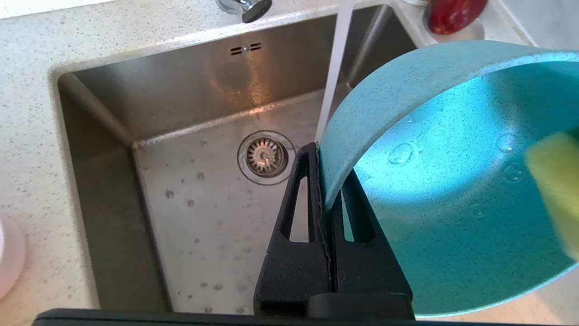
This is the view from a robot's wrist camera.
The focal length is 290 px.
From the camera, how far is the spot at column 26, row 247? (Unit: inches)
10.9
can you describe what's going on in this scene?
a black gripper is holding a blue bowl by its rim over a metal sink, with water running from the tap. something yellow and blurry is at the right, over the bowl. the sink is set into a pale speckled countertop, and there's a shiny red object near the top right.
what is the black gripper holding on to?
the rim of a blue bowl
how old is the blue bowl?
can't tell from the photo
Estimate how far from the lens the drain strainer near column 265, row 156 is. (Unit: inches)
22.7
